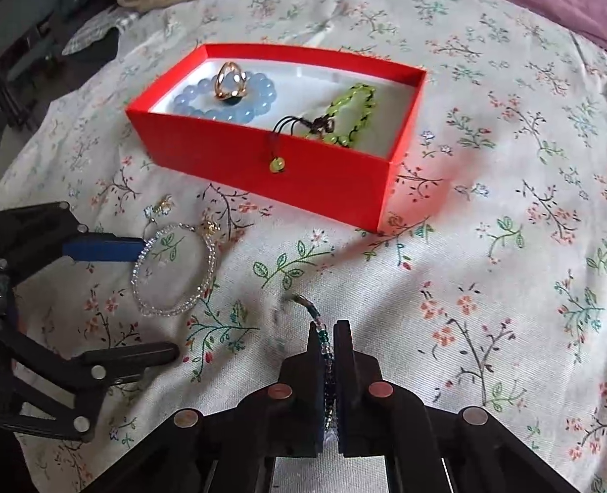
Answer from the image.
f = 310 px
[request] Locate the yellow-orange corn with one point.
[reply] I'd need a view that shows the yellow-orange corn, and this one doesn't.
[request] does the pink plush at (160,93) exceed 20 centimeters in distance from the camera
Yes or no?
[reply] I can't see the pink plush here.
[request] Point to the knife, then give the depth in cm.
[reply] This photo doesn't show any knife.
